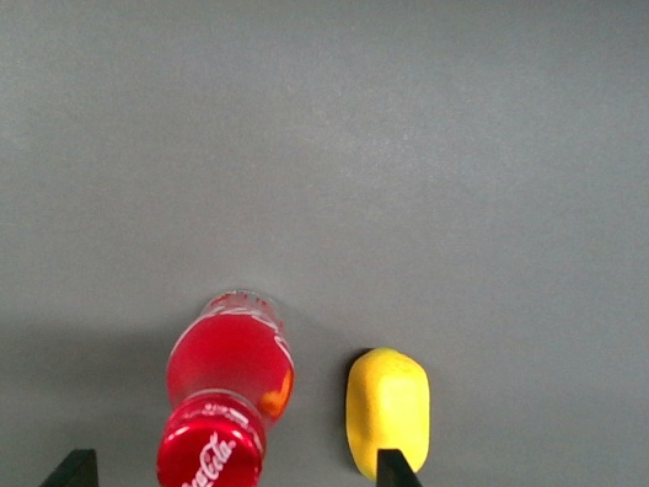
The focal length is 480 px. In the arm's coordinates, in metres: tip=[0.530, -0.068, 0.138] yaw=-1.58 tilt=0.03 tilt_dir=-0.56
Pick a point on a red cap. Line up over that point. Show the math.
Red cap: at (210, 455)
Where the gripper would land: (231, 458)
Offset right in the picture: about -0.002 m
Offset up in the picture: about 0.019 m
Picture right, in the arm's axes = (cos(yaw), sin(yaw)) = (cos(-1.58), sin(-1.58)) = (-0.009, -1.000)
Picture up, in the arm's axes = (-sin(yaw), cos(yaw)) = (1.000, -0.009)
Move = offset right * picture right + offset up * picture up = -0.002 * (-0.009, -1.000) + 0.019 * (1.000, -0.009) = (0.019, 0.002) m
New position = tip + move = (0.530, -0.068) + (0.019, 0.002) = (0.549, -0.066) m
Length of the move = sqrt(0.019^2 + 0.002^2) = 0.019 m
Lined up before moving (within 0.02 m)? 0.019 < 0.02, so yes
